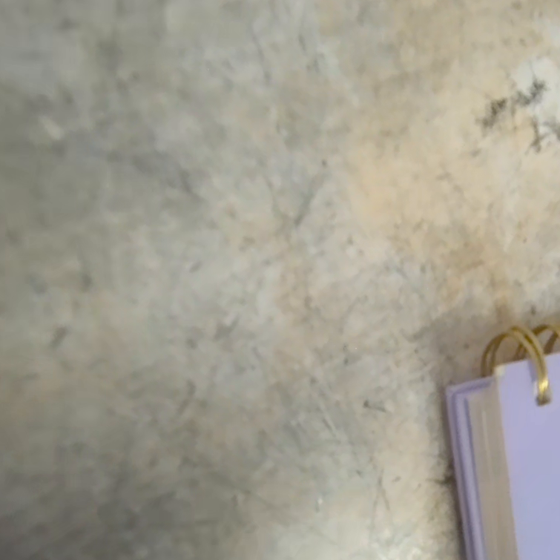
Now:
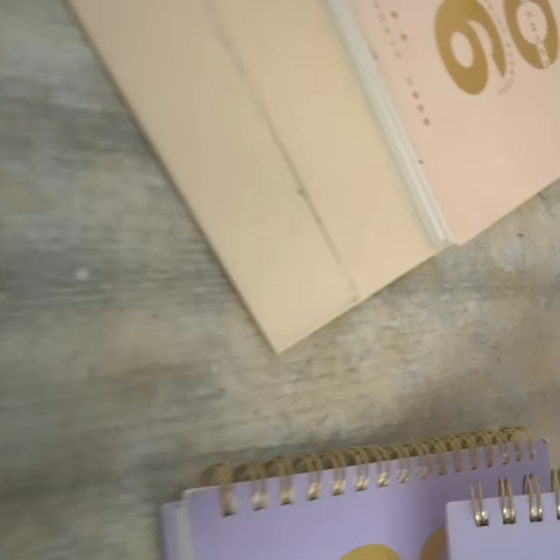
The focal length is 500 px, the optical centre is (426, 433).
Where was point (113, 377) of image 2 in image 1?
out of view
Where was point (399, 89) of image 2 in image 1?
out of view
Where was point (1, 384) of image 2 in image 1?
out of view
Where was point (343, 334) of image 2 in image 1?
out of view
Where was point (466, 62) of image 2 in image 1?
out of view
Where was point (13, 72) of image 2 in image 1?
out of view
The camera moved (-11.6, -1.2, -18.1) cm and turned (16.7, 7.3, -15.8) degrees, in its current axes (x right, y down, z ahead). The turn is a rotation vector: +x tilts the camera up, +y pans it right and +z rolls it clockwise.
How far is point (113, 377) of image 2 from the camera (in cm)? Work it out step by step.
Same point in image 1: out of view, so can't triangulate
Estimated depth ~ 13.5 cm
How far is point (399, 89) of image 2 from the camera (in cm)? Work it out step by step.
Same point in image 1: out of view, so can't triangulate
Estimated depth ~ 18.0 cm
